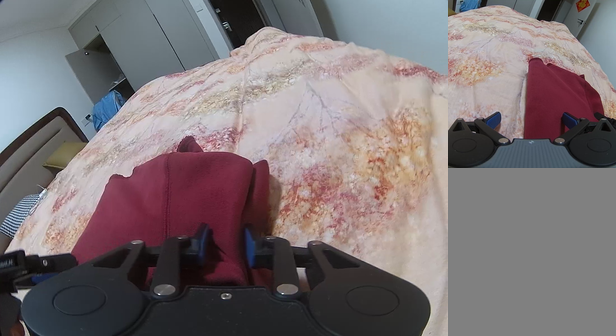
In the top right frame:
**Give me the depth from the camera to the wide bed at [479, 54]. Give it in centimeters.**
26.9 cm

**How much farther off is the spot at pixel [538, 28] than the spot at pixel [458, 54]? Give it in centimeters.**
51.6 cm

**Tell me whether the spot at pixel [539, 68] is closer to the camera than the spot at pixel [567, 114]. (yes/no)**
no

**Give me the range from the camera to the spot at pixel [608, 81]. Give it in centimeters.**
50.4 cm

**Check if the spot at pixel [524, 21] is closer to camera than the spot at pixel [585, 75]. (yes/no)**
no

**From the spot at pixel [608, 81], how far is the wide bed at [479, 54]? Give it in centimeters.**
74.3 cm

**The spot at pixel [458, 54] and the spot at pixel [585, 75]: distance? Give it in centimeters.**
52.6 cm

